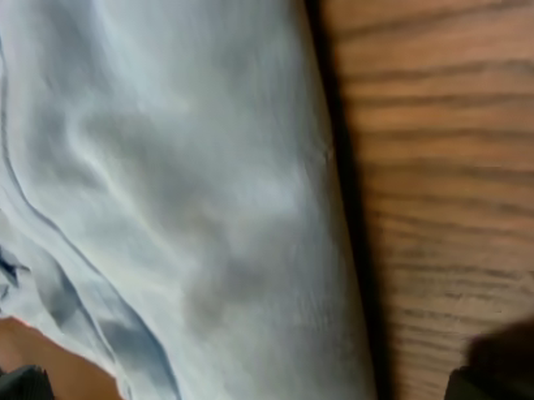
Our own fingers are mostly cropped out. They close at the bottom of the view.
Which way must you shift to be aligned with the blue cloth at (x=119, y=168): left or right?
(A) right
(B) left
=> B
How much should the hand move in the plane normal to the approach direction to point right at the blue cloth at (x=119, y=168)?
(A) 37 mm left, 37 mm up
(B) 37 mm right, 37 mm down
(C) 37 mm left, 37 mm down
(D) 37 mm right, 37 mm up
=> A
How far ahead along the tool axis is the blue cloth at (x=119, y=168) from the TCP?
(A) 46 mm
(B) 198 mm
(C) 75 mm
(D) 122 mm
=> A
